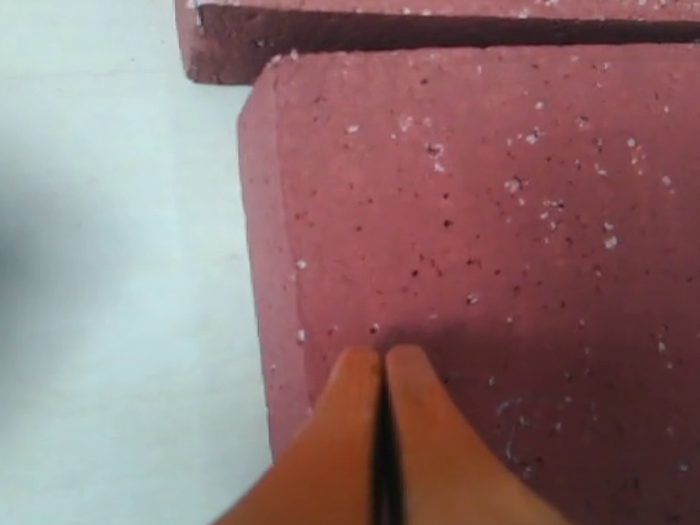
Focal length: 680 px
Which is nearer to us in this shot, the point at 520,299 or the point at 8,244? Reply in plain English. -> For the point at 520,299 versus the point at 8,244, closer to the camera is the point at 520,299.
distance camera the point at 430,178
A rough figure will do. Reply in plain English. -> In this image, the depth of the point at 430,178 is roughly 138 millimetres.
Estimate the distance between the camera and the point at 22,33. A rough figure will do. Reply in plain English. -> The distance between the lens and the point at 22,33 is 168 millimetres.
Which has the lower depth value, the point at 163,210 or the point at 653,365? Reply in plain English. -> Of the point at 163,210 and the point at 653,365, the camera is closer to the point at 653,365.
